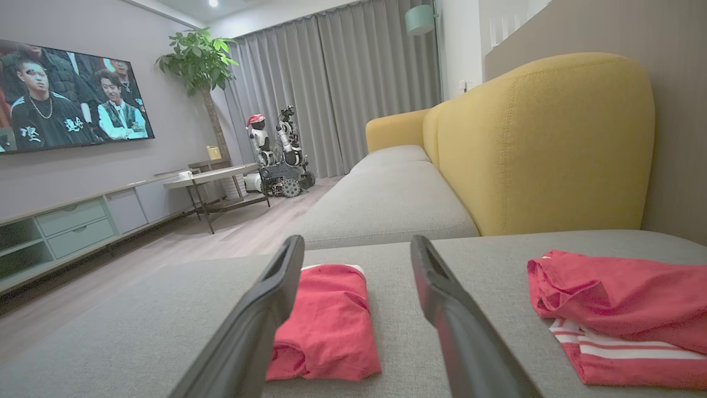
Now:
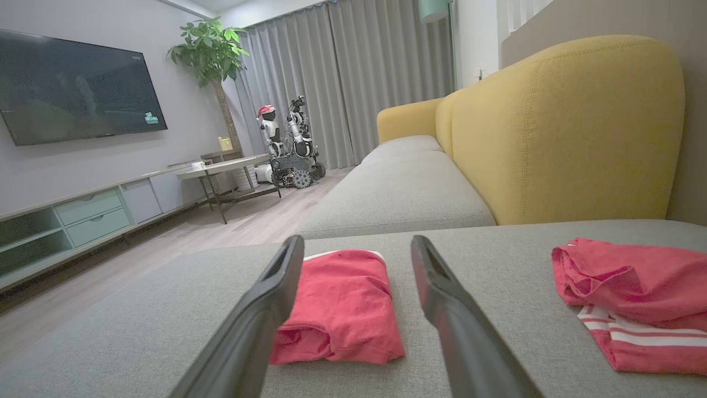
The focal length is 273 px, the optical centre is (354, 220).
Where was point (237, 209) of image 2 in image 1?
[225, 218]
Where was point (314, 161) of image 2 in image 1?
[303, 170]
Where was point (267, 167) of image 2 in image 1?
[256, 176]
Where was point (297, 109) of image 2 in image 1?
[286, 119]
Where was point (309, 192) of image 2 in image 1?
[298, 201]
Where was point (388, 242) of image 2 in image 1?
[370, 254]
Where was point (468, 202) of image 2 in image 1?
[451, 213]
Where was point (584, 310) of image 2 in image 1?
[556, 323]
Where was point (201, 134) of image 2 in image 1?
[189, 142]
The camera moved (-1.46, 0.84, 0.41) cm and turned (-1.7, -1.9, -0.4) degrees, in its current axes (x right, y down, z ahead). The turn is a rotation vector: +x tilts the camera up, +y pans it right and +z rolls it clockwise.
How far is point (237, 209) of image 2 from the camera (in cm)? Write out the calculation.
Match in image 1: (225, 218)
Lens distortion: small
Corrected for the turn = (225, 218) rotated by (1.7, 1.9, 0.4) degrees = (236, 209)
Disparity in x = 236 - 237 = -1 px, too small to triangulate
Depth ≈ 265.8 cm
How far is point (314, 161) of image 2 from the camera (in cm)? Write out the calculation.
Match in image 1: (303, 170)
Lens distortion: small
Corrected for the turn = (303, 170) rotated by (1.7, 1.9, 0.4) degrees = (312, 162)
Disparity in x = 312 - 314 = -2 px, too small to triangulate
Depth ≈ 333.3 cm
